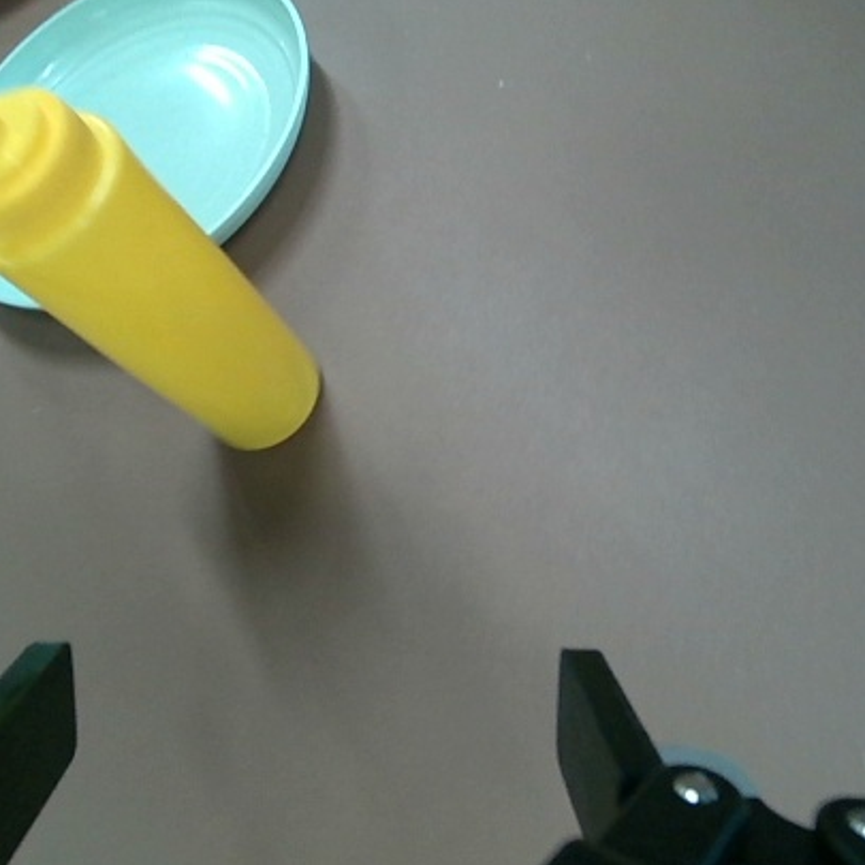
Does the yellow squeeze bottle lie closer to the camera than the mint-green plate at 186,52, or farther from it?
closer
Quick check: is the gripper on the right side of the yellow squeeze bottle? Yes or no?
yes
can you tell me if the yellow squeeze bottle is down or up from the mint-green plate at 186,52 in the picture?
down
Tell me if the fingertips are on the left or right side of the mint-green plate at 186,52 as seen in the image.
right
